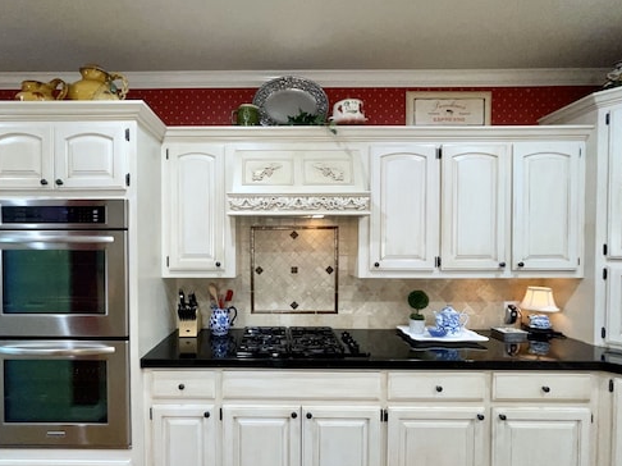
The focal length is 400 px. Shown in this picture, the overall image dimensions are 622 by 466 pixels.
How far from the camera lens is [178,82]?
2.75m

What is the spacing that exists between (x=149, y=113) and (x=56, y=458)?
1.88 m

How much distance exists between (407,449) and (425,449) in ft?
0.30

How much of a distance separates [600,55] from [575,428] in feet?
7.39

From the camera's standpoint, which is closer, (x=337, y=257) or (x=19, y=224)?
(x=19, y=224)

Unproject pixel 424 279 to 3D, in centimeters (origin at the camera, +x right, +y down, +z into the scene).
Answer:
(77, 33, 283)

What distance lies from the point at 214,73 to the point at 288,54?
1.84 feet

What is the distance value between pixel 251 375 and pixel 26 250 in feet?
4.38

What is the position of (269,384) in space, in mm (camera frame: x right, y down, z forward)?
(-226, 809, 2057)

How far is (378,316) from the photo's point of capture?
282 centimetres

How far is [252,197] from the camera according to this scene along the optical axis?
226cm

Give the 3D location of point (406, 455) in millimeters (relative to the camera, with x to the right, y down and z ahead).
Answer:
(493, 1169, 2079)

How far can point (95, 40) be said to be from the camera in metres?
2.27

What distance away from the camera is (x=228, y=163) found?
2447 mm

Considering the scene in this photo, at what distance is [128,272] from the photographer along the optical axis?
1952 millimetres

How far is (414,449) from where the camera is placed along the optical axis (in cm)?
208

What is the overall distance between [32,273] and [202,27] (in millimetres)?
1597

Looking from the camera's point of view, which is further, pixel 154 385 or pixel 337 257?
pixel 337 257

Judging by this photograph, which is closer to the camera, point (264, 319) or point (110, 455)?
point (110, 455)

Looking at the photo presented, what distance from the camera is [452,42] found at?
8.16ft

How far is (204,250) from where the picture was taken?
2.41m
